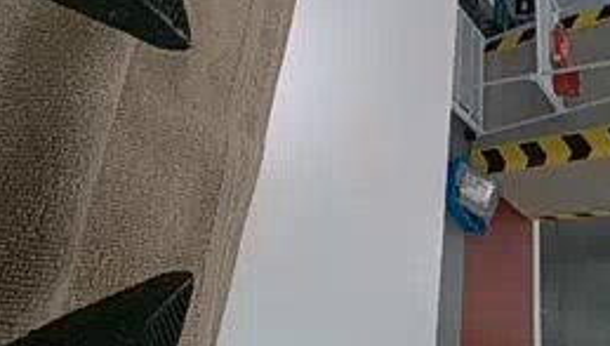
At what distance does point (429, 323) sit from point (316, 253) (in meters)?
0.140

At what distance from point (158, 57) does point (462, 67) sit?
216.8 cm

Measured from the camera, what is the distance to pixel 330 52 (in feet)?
1.251

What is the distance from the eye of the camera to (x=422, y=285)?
16.24 inches

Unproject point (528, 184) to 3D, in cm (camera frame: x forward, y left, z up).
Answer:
(233.0, -107.4, -5.9)

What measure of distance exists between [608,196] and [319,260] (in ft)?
8.050

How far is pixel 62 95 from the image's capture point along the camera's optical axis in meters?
0.220

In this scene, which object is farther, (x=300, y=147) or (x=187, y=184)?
(x=300, y=147)

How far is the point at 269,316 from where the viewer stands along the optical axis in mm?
300

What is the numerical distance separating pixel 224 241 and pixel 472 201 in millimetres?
1946

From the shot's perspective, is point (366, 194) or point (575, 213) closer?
point (366, 194)

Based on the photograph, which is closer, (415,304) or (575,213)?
(415,304)

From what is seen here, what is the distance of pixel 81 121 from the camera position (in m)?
0.224

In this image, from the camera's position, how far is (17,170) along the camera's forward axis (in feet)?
0.680

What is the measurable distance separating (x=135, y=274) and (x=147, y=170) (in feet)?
0.150

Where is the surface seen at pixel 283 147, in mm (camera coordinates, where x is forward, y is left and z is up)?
(331, 12, 17)

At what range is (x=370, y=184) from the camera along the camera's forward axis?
388 mm

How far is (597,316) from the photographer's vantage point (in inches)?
142.00

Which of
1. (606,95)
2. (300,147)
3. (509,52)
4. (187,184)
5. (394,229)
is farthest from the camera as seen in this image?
(509,52)

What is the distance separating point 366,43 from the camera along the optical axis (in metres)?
0.414

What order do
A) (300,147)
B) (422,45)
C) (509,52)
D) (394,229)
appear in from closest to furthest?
(300,147) < (394,229) < (422,45) < (509,52)

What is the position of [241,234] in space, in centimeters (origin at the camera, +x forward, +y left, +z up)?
(27.7, 3.2, -3.2)

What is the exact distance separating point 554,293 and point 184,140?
3.241 meters
